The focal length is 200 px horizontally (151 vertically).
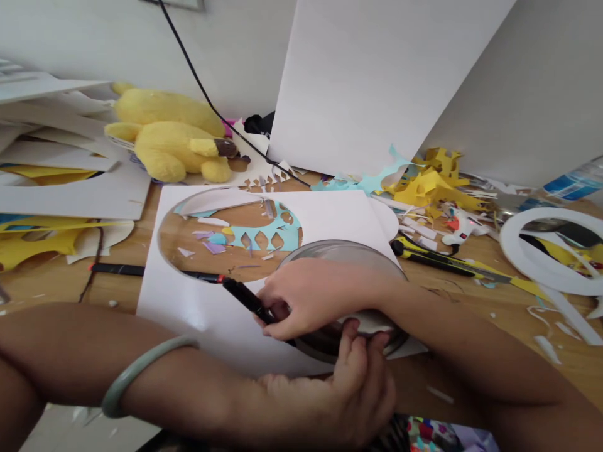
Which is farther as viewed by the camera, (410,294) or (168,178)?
(168,178)

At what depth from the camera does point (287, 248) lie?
30.1cm

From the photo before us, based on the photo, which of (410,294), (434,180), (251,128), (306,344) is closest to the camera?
(410,294)

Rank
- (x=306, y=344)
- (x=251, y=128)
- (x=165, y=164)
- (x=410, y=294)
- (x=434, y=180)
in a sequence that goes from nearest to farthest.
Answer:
1. (x=410, y=294)
2. (x=306, y=344)
3. (x=165, y=164)
4. (x=434, y=180)
5. (x=251, y=128)

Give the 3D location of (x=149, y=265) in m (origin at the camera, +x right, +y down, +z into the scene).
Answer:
(-0.179, 0.062, 0.241)

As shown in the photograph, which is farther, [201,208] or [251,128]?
[251,128]

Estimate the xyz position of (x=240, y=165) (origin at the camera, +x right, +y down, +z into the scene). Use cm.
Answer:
(-13.6, -18.0, 44.9)

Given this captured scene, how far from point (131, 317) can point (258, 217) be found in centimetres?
21.7

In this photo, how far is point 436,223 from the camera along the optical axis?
1.233 feet

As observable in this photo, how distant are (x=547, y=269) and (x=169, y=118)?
700 mm

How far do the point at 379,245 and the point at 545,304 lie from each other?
263mm

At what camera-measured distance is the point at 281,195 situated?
0.356m

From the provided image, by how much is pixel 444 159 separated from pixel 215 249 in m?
0.479

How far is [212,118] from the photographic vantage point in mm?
381

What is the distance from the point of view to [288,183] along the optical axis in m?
0.404

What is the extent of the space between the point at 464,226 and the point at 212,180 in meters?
0.466

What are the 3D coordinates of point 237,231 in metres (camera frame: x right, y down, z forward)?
(-0.099, 0.011, 0.312)

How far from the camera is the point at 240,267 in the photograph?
0.899 ft

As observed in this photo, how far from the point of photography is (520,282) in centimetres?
30.2

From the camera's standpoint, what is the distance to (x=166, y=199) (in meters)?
0.289

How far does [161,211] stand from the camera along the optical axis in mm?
279

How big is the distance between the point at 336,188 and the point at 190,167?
0.270 metres
